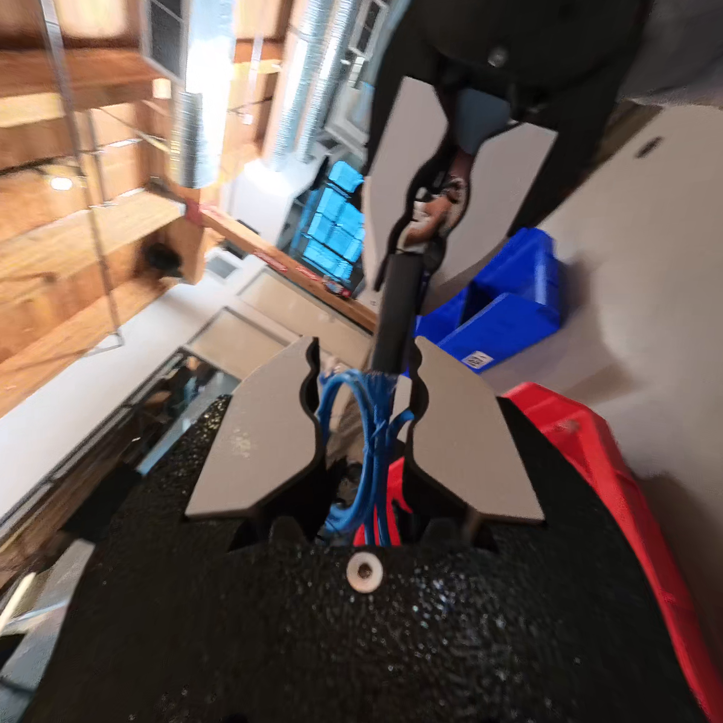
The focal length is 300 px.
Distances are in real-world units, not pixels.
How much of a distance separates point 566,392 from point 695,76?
282 mm

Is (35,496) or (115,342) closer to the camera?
(35,496)

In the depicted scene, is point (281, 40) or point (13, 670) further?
point (281, 40)

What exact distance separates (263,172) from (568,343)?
547.1 cm

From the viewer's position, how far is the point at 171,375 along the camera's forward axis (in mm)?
3881

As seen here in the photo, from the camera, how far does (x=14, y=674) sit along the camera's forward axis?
2.31m

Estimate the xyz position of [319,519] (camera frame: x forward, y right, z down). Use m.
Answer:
(0.212, -0.030, 0.110)

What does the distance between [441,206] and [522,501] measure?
2122 mm

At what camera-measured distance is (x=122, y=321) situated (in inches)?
149.05

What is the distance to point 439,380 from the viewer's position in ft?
0.33

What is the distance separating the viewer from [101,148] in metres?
2.68

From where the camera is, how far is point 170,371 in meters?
3.90

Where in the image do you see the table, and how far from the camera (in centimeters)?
(645, 313), 32.6 centimeters

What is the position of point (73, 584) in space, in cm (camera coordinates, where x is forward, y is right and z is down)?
(262.1, -249.1, 192.5)

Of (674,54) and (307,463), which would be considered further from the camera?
(674,54)

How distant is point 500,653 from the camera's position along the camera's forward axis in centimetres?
4.1

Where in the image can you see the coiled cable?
[371,422]

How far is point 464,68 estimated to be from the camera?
0.12m

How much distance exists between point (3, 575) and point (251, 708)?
4917mm
